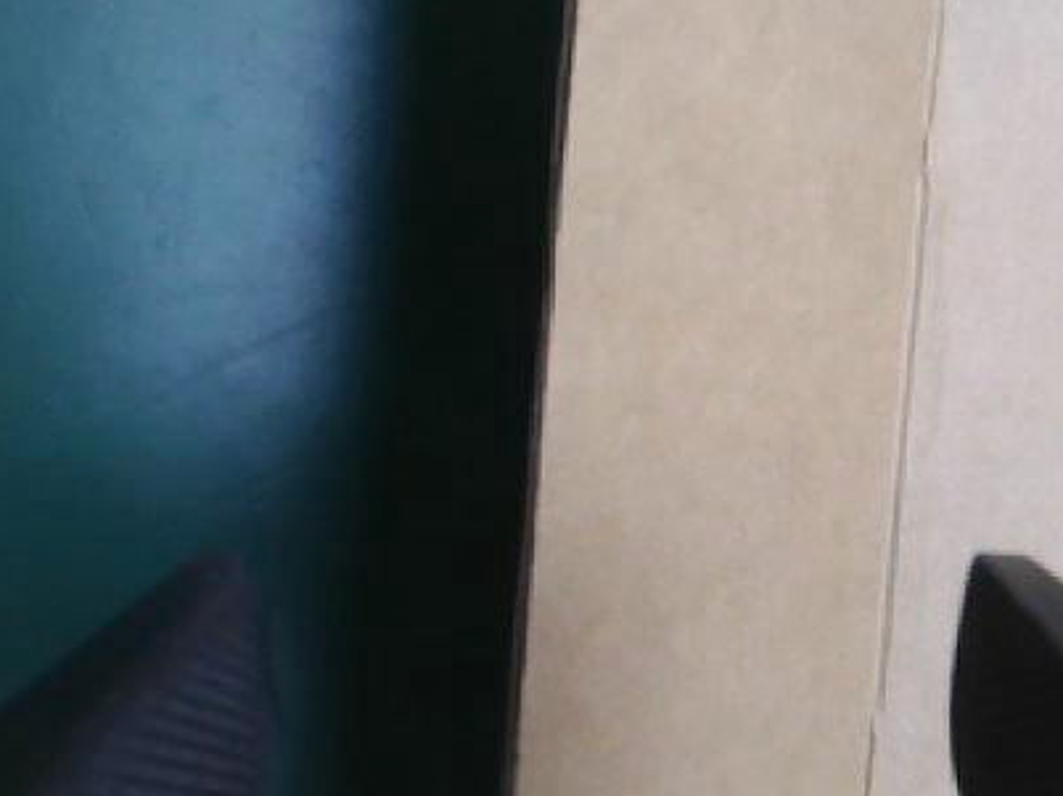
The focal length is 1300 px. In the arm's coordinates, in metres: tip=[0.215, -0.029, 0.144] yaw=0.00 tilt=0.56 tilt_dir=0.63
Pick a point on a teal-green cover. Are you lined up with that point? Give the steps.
Teal-green cover: at (93, 212)
Where the gripper would land: (370, 503)
Gap right in the image ≈ -0.036 m
Gap up in the image ≈ 0.044 m
Image right, in the arm's axes = (cos(yaw), sin(yaw)) = (cos(0.00), sin(0.00)) = (1.000, 0.000)
Image up, in the arm's axes = (-sin(yaw), cos(yaw)) = (0.000, 1.000)
Move = gap right × image right + gap up × image up = -0.036 × (1.000, 0.000) + 0.044 × (0.000, 1.000) = (-0.036, 0.044) m
New position = tip + move = (0.215, -0.029) + (-0.036, 0.044) = (0.179, 0.015) m
Length of the move = √((-0.036)² + 0.044²) = 0.057 m
Lined up (within 0.02 m)? 0.057 ≥ 0.02, so no
